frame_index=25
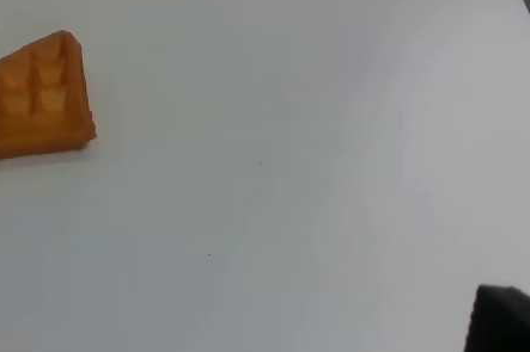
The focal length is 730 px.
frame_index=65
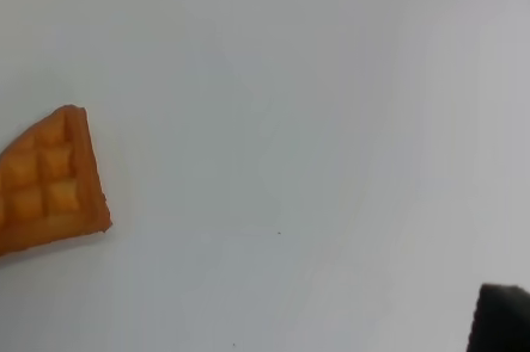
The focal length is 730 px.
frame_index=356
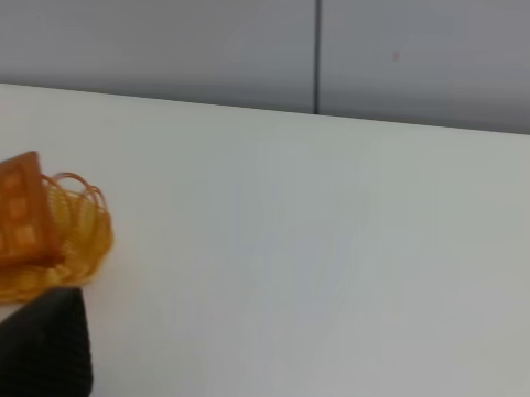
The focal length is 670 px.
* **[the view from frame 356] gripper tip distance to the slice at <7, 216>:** 44 centimetres
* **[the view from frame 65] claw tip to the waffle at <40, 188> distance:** 34 centimetres
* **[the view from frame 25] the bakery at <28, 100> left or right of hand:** Left
